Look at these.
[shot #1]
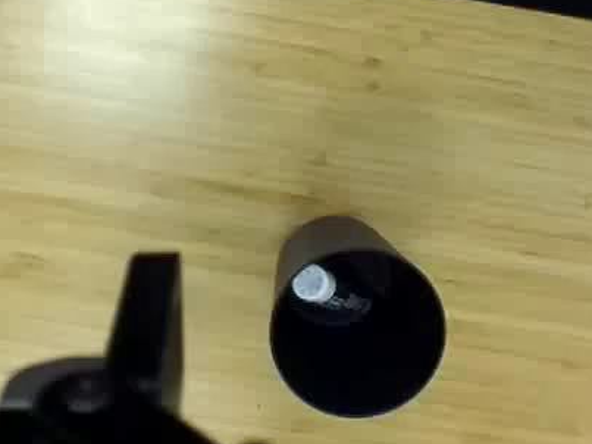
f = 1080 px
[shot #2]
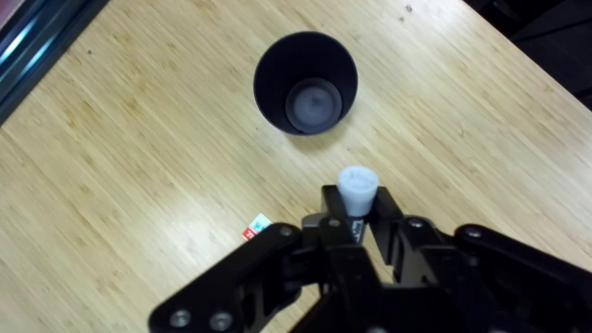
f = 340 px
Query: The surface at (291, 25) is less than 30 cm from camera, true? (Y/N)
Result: N
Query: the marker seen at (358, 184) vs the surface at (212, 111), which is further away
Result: surface at (212, 111)
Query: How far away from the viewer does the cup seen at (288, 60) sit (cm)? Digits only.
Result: 34.0
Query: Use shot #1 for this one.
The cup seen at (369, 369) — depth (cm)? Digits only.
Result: 60.9
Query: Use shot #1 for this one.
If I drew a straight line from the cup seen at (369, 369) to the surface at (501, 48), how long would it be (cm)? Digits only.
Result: 20.2
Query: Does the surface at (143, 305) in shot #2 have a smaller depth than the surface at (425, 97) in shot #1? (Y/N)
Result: Y
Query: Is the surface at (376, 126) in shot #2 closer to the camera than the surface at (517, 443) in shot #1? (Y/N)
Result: Y
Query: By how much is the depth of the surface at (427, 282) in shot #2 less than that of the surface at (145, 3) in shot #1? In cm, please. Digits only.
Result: 51.8
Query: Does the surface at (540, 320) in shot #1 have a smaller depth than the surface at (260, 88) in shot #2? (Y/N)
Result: N
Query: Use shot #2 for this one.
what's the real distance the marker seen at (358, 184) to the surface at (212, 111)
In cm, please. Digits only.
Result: 30.6
